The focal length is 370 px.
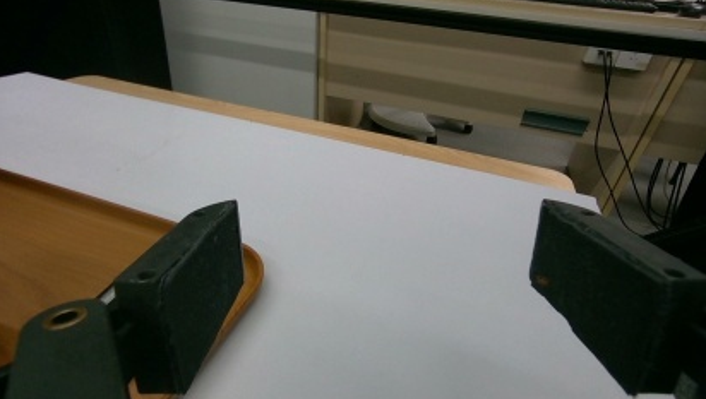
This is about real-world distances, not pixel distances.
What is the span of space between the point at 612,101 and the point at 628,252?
1.378m

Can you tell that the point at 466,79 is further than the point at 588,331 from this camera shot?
Yes

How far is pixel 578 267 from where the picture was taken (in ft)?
0.266

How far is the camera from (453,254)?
281mm

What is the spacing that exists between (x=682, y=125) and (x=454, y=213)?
1236 millimetres

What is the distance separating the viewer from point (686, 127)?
3.675ft

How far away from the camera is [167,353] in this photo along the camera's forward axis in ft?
0.217

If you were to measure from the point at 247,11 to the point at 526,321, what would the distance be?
1528 millimetres

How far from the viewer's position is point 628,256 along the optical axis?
0.069 meters

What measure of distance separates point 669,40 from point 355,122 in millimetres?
1381

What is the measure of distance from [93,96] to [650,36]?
1.113 m

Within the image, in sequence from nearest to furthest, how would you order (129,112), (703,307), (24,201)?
(703,307), (24,201), (129,112)

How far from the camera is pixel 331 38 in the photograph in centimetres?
139.9

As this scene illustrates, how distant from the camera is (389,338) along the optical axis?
0.213m

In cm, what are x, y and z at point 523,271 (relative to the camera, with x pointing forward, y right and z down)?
(27.0, 12.5, 5.3)

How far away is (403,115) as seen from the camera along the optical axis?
1.974 m

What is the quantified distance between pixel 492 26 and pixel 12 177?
983mm

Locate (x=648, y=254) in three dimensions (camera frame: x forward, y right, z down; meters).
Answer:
(0.069, 0.056, 0.010)

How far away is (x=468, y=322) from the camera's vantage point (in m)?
0.226

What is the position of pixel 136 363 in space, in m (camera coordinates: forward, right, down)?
(0.067, -0.039, 0.030)

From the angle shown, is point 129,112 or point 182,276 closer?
point 182,276

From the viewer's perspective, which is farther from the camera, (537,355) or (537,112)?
(537,112)

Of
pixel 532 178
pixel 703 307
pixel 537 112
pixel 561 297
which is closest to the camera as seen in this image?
pixel 703 307
